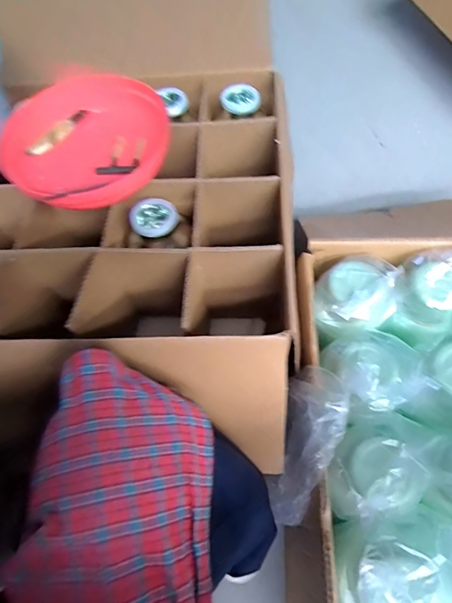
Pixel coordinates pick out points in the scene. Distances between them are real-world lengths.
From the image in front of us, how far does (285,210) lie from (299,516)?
395 mm

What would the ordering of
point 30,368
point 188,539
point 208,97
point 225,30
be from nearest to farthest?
point 188,539 → point 30,368 → point 208,97 → point 225,30

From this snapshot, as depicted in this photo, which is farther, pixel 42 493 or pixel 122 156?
pixel 122 156

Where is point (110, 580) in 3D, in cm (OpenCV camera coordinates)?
(-8.1, 19.5, 27.2)

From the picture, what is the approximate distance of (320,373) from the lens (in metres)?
0.510

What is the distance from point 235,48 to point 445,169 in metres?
0.616

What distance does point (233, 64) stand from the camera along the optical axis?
812 mm

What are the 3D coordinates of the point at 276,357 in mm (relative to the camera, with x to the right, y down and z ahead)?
(55, 61, 419)

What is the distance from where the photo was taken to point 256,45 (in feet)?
2.633

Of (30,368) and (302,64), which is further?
(302,64)

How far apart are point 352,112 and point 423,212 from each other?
429 mm

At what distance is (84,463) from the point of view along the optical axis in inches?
11.44

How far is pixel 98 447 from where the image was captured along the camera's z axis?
298mm

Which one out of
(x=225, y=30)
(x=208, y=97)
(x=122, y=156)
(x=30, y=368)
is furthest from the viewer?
(x=225, y=30)

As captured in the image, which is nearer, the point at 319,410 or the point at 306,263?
the point at 319,410

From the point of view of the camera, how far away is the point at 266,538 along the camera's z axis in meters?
0.513

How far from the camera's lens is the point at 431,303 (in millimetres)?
568

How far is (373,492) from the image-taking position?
453mm

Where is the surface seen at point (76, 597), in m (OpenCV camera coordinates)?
(-0.103, 0.205, 0.270)

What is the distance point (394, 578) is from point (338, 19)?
1465 mm

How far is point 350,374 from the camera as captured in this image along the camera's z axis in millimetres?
500

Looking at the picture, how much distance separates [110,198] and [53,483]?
12.22 inches

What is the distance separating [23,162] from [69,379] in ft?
1.072
